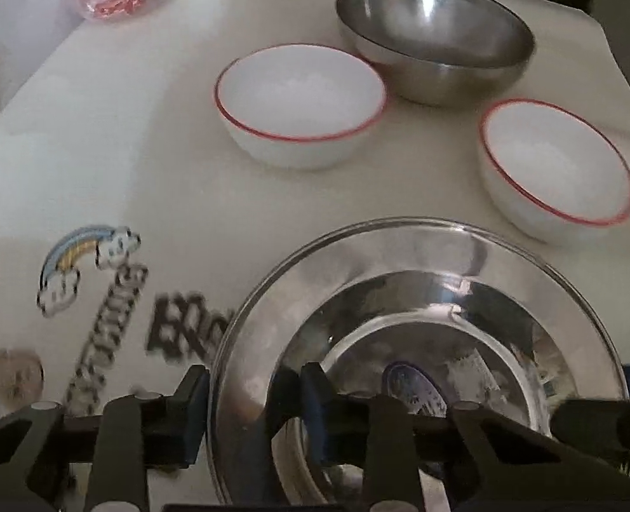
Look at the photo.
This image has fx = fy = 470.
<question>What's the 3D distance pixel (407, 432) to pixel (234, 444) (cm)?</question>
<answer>7.2cm or so.</answer>
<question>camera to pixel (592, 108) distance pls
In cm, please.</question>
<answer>Approximately 30.6cm.</answer>
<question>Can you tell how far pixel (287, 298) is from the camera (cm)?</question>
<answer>Approximately 17.7cm.</answer>
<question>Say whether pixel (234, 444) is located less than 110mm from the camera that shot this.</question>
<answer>no</answer>
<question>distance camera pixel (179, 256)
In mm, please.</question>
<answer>Around 220mm.</answer>
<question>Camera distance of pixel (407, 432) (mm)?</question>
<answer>The camera is 86mm from pixel (407, 432).</answer>
